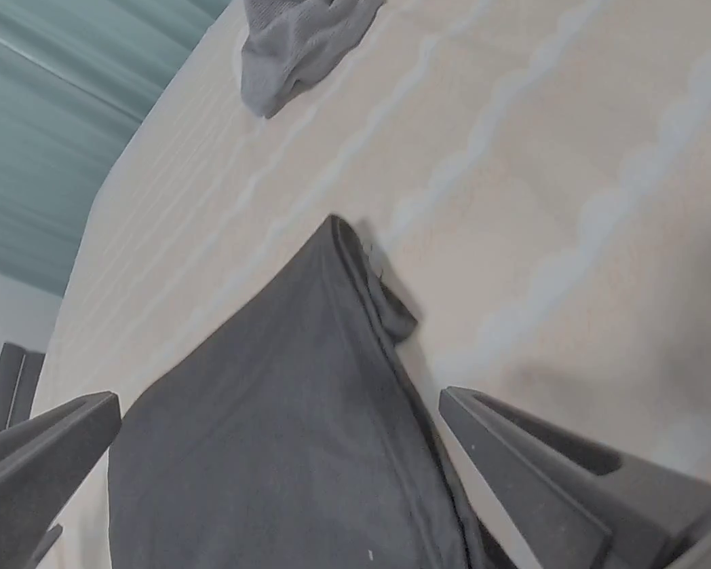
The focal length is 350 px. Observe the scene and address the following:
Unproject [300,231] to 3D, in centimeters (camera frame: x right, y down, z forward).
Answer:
(-3.7, -3.6, 23.5)

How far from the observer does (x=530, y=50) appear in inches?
6.26

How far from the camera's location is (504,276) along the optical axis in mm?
146

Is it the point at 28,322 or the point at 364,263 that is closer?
the point at 364,263

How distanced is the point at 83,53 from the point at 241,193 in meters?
1.497

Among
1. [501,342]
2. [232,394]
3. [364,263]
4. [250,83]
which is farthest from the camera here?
[250,83]

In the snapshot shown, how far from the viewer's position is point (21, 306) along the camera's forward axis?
68.53 inches

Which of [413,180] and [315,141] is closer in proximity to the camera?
[413,180]

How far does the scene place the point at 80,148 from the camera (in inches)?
50.89

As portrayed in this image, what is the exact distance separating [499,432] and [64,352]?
848mm

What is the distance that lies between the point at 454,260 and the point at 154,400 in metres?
0.259

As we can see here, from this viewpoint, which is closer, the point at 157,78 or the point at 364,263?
the point at 364,263

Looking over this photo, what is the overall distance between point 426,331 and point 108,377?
418 millimetres

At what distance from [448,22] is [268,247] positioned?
0.207 meters

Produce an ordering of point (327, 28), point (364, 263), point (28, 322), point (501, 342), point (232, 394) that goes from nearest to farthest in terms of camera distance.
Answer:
point (501, 342), point (364, 263), point (232, 394), point (327, 28), point (28, 322)

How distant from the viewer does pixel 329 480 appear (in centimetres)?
14.8

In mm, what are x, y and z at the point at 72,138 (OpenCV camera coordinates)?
(-1351, -680, 1237)

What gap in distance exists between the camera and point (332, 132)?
246mm

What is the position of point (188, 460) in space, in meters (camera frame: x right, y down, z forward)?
(-0.104, 0.122, 0.209)

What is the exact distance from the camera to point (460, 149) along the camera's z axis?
6.86 inches

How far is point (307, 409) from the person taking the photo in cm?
16.7

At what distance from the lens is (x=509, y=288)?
0.469 feet

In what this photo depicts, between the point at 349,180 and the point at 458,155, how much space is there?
0.242 feet
